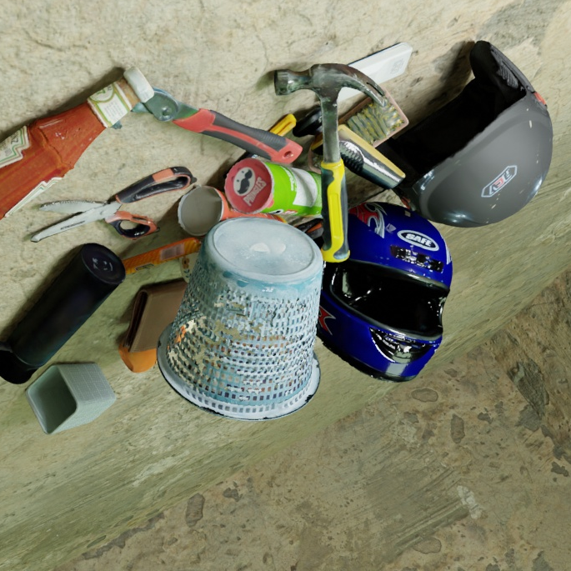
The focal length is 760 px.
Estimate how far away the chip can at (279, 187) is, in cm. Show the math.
Edges: (224, 184), (321, 189)
Actual size across the view ≈ 13.5 cm
Size in pixels = √((321 − 224)² + (189 − 184)²) = 97 px
Distance from the camera = focal length × actual size / size in pixels = 760 × 13.5 / 97 = 105.8 cm
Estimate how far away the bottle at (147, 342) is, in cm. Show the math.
Edges: (161, 304), (131, 371)
Actual size across the view ≈ 12.6 cm
Size in pixels = √((161 − 131)² + (371 − 304)²) = 73 px
Distance from the camera = focal length × actual size / size in pixels = 760 × 12.6 / 73 = 131.2 cm
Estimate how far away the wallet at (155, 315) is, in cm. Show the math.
Edges: (164, 281), (142, 351)
Actual size across the view ≈ 11.8 cm
Size in pixels = √((164 − 142)² + (351 − 281)²) = 73 px
Distance from the camera = focal length × actual size / size in pixels = 760 × 11.8 / 73 = 122.8 cm
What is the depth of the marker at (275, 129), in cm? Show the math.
Edges: (222, 175), (296, 117)
Actual size across the view ≈ 12.3 cm
Size in pixels = √((296 − 222)² + (175 − 117)²) = 94 px
Distance from the camera = focal length × actual size / size in pixels = 760 × 12.3 / 94 = 99.4 cm
